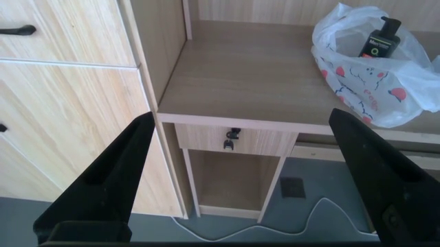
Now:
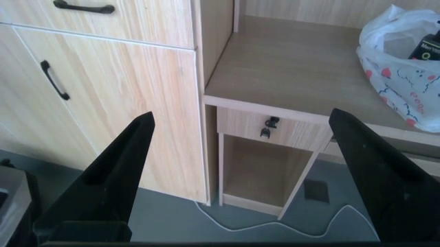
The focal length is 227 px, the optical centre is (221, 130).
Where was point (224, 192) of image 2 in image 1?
[200, 204]
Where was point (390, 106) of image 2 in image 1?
[347, 104]
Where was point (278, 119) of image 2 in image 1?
[239, 130]
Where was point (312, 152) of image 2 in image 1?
[279, 157]
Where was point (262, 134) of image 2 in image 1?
[225, 146]
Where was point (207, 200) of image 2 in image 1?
[183, 213]
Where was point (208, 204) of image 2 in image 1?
[186, 218]
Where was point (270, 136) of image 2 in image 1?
[234, 146]
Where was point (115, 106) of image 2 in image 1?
[63, 133]
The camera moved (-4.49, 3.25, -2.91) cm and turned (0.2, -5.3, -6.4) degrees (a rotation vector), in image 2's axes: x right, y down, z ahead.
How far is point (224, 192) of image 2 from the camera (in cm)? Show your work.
Same point in image 1: (200, 204)
Lens distortion: small
Corrected for the turn = (200, 204) rotated by (-0.2, 5.3, 6.4) degrees = (213, 203)
Disparity in x = 213 - 224 = -11 px
Pixels from centre = 213 - 221 = -8 px
Depth = (focal length * move right - pixels from centre * move ahead) / disparity = (227 * (-4.49) - (-8) * (-2.91)) / (-11) = (-1019.23 - 23.28) / (-11) = -1042.51 / (-11) = 94.8 cm
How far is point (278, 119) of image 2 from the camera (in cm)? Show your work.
Same point in image 1: (239, 130)
Lens distortion: small
Corrected for the turn = (239, 130) rotated by (-0.2, 5.3, 6.4) degrees = (260, 134)
Disparity in x = 260 - 278 = -18 px
Pixels from centre = 260 - 221 = 39 px
Depth = (focal length * move right - pixels from centre * move ahead) / disparity = (227 * (-4.49) - 39 * (-2.91)) / (-18) = (-1019.23 - (-113.49)) / (-18) = -905.74 / (-18) = 50.3 cm
